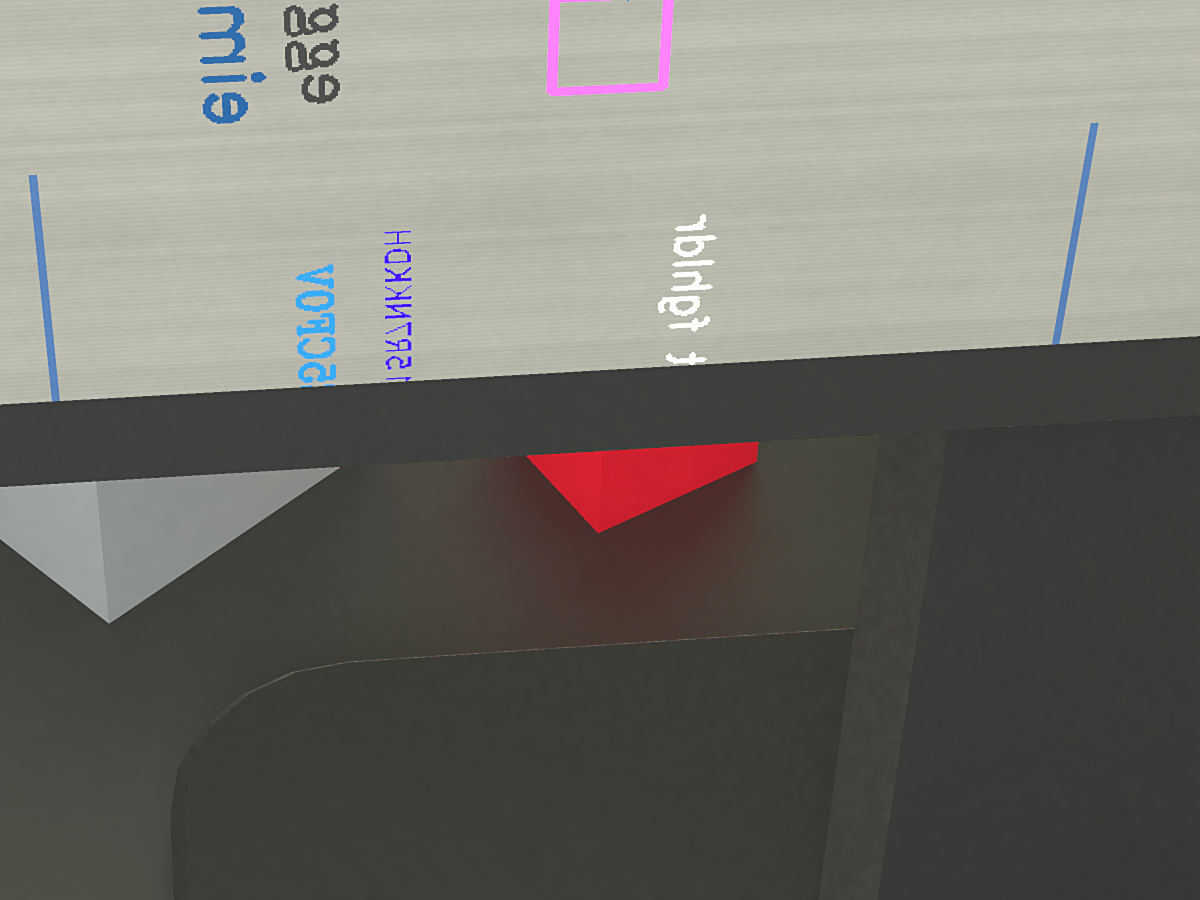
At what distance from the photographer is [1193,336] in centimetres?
31.9

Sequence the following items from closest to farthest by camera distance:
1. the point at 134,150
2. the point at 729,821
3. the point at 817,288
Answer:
the point at 134,150 → the point at 817,288 → the point at 729,821

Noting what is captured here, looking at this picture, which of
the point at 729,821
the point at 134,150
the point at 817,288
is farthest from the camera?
the point at 729,821

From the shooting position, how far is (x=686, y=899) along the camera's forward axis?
0.435 m

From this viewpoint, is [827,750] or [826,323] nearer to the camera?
[826,323]

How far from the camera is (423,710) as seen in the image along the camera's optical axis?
0.458m

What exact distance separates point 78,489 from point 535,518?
72mm

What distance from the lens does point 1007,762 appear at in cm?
37.5

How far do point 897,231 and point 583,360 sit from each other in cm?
3.2

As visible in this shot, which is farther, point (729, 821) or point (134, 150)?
point (729, 821)

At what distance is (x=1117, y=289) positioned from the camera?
1.027 feet

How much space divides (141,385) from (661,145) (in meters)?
0.053

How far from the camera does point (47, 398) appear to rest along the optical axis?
306 mm

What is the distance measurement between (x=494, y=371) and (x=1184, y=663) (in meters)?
0.098

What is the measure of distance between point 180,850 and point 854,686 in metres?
0.099

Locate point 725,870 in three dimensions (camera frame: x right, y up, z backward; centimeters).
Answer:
(1.7, -5.6, -43.9)

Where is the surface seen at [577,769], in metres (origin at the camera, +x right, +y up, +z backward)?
(-0.003, -0.043, -0.451)

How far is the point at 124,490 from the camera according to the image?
1.533ft

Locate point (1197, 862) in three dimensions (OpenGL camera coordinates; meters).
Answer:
(0.070, -0.049, -0.392)

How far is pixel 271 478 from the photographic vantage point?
1.620ft

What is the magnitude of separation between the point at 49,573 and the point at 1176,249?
0.736ft

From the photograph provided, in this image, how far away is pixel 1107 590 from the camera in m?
0.357
